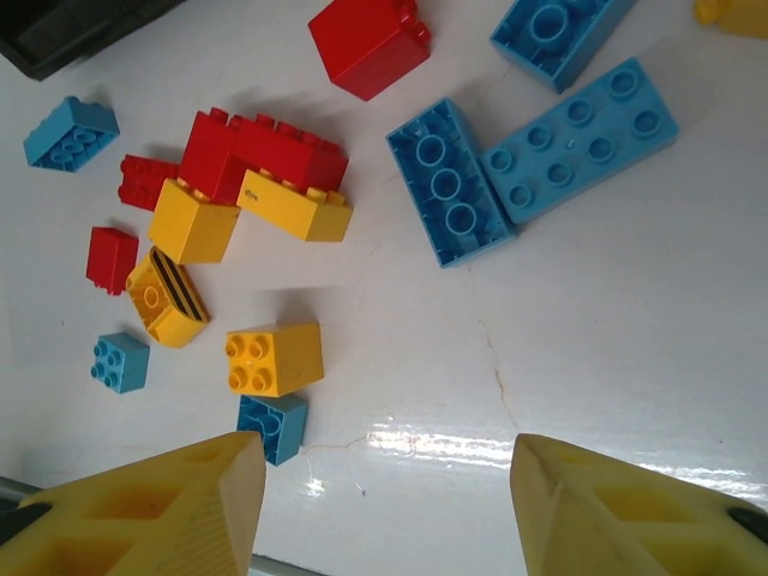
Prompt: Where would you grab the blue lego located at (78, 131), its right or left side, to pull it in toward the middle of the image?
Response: right

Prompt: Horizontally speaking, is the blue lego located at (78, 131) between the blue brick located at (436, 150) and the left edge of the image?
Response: yes

